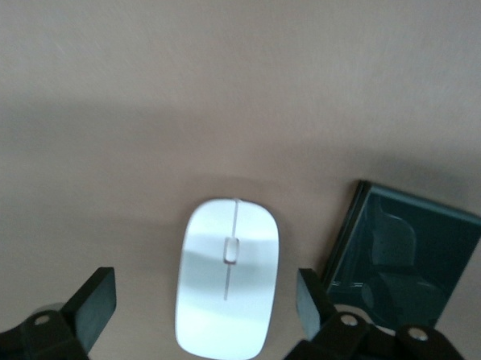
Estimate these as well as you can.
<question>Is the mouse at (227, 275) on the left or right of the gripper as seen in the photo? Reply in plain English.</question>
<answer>For alignment with the mouse at (227, 275), the direction of travel is right.</answer>
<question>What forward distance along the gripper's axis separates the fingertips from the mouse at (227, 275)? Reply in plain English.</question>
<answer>The along-axis distance from the fingertips to the mouse at (227, 275) works out to 0.016 m.</answer>
